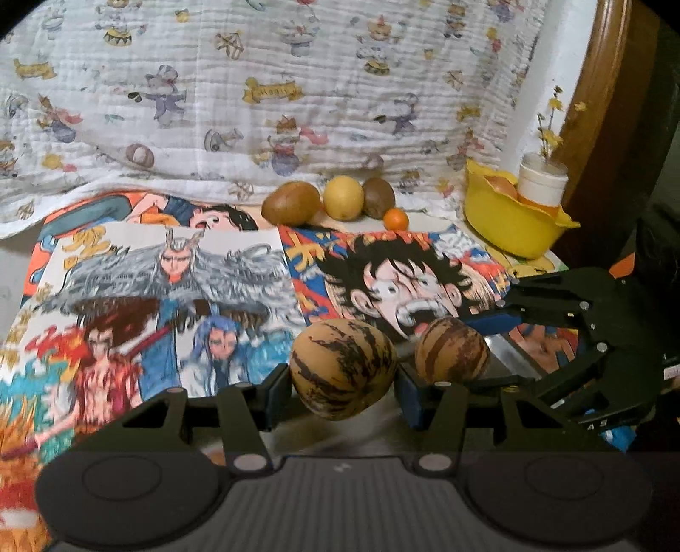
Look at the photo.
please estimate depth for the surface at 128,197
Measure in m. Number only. 0.295
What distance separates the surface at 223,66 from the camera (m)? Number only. 0.256
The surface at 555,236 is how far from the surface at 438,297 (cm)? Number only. 27.5
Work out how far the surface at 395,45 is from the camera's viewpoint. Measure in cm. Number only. 30.3
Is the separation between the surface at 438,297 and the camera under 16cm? No.
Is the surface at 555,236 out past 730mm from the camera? No.
